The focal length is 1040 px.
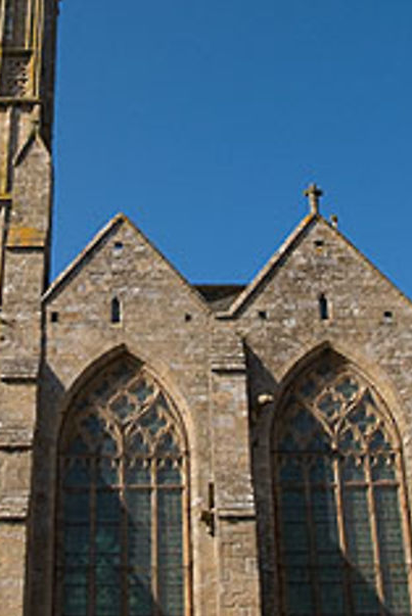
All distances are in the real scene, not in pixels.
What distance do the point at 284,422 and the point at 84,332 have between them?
4.19 m

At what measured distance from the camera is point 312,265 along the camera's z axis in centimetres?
2167

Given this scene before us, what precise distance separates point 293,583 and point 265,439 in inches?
100

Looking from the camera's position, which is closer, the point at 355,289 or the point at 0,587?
the point at 0,587

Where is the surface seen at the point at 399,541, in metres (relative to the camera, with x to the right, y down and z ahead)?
(3.43, 4.16, 19.57)

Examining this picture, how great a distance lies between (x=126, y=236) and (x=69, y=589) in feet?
23.3

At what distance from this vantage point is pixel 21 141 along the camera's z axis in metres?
28.1

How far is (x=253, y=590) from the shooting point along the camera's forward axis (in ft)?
58.0

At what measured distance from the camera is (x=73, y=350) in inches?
791

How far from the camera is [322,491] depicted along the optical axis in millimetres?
19791

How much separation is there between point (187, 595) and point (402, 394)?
556 cm

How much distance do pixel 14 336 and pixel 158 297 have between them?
117 inches

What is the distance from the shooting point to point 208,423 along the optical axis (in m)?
19.7

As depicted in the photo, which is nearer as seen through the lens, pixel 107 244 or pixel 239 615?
pixel 239 615

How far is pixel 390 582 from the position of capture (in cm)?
1930

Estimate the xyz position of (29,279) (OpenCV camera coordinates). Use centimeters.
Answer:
(-352, -57, 2058)

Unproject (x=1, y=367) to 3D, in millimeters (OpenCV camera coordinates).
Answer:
(-3844, 1106, 19506)

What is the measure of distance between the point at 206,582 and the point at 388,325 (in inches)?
245

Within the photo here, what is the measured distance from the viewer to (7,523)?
58.0 feet

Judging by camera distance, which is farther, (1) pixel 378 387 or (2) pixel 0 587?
(1) pixel 378 387

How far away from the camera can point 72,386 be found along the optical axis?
1978cm
